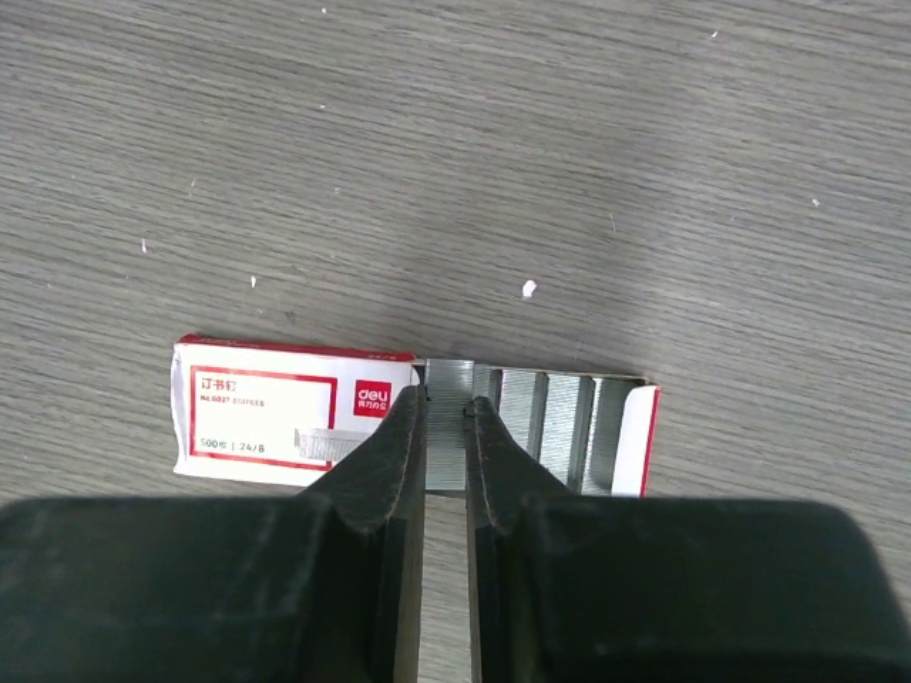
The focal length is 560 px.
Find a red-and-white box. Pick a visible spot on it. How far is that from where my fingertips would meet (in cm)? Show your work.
Where the fingertips would meet: at (447, 408), depth ≈ 14.9 cm
Red-and-white box: at (266, 413), depth ≈ 15.5 cm
Ahead = object depth − fingertip depth = 15.5 − 14.9 = 0.6 cm
Right of the fingertips ≈ -5.0 cm
Down from the fingertips ≈ 0.2 cm
Straight-line distance = √(ahead² + right² + down²) = √(0.6² + (-5.0)² + 0.2²) = 5.0 cm
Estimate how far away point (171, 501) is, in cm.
3.4
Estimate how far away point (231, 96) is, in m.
0.158
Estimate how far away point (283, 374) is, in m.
0.154
